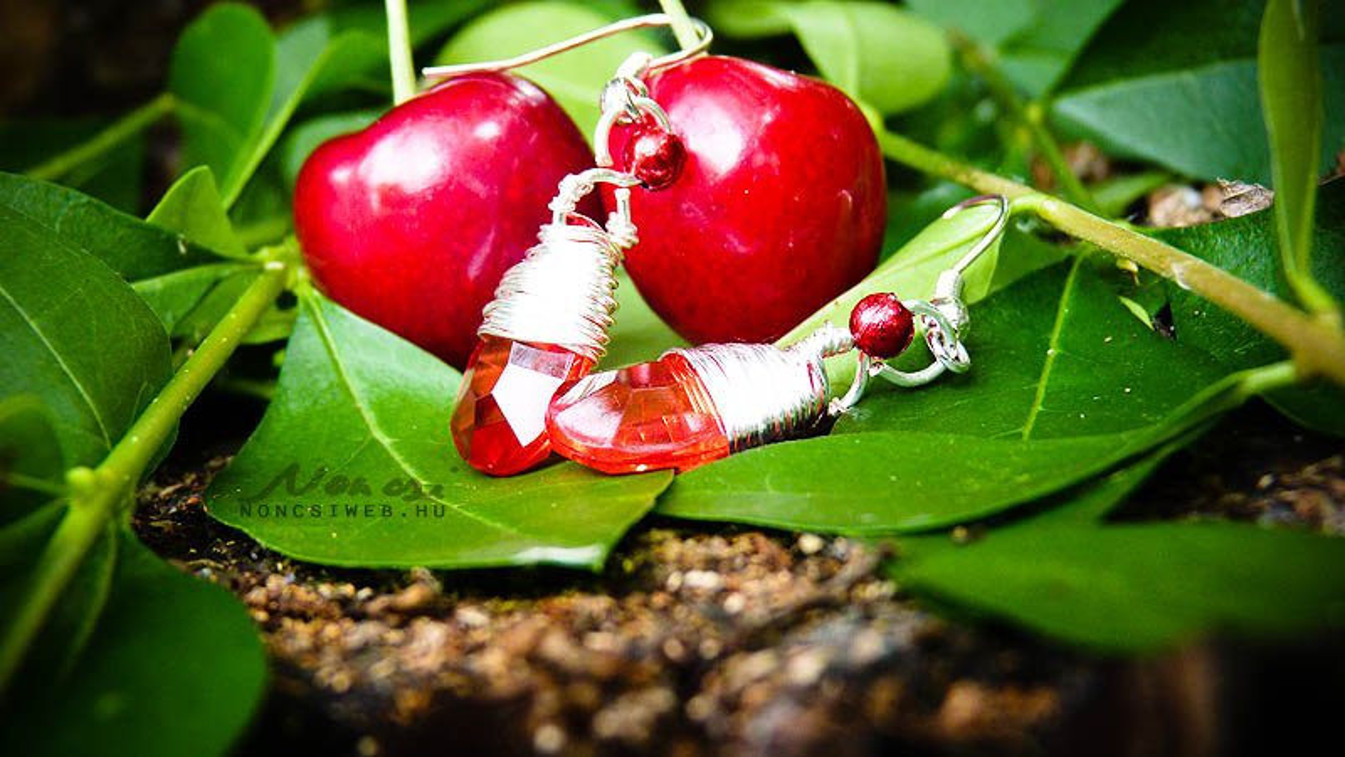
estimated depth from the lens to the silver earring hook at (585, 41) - 120 mm
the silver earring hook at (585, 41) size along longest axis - 25 mm
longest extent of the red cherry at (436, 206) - 24 mm
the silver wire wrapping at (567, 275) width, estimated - 8 mm
